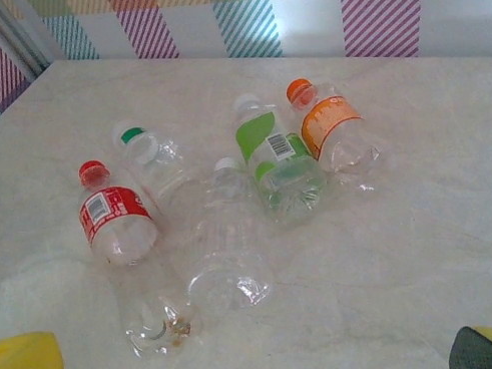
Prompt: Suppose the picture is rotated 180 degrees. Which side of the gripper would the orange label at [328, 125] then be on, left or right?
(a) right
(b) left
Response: b

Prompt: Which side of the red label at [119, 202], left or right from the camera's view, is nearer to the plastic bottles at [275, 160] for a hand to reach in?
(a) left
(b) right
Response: b

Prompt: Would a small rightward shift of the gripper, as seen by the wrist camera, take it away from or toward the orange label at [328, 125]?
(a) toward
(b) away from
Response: a

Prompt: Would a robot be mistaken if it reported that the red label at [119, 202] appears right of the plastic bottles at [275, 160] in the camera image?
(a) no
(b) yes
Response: b

